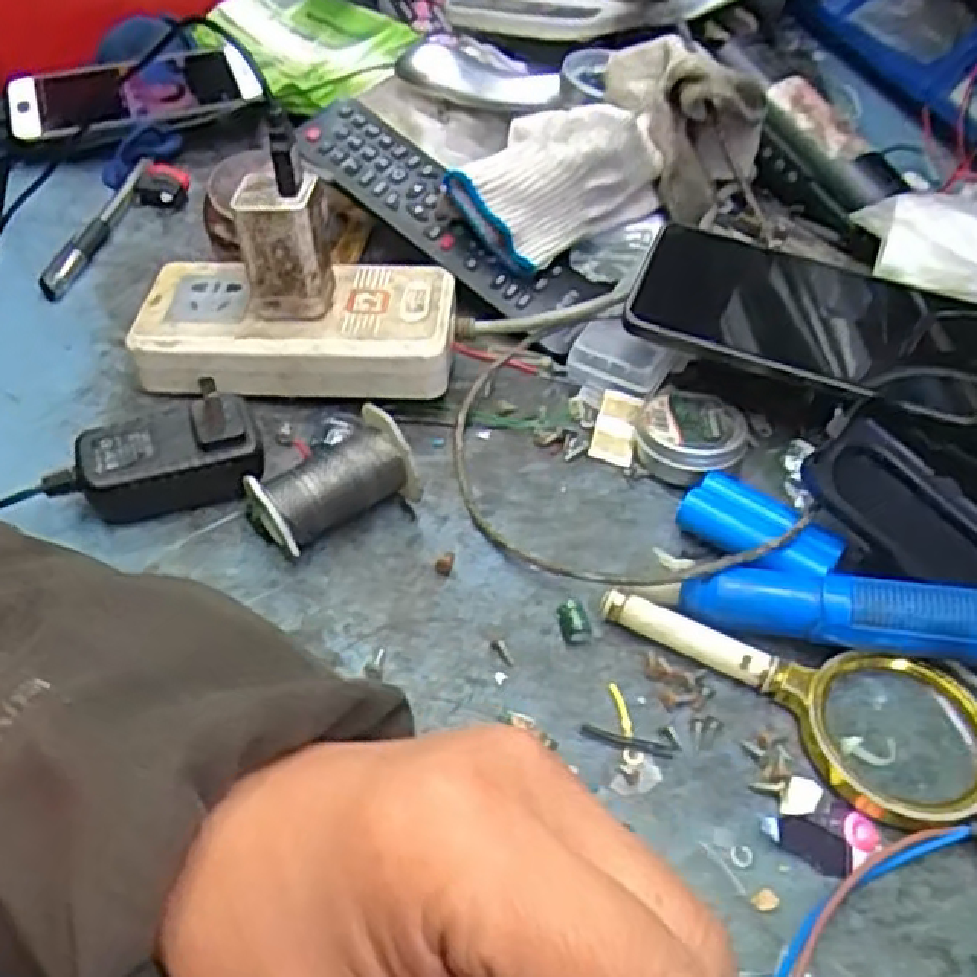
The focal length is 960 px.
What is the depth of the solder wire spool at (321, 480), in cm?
40.3
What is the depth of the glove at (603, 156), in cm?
51.1
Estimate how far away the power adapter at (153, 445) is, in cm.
40.6
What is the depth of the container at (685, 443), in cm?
44.8
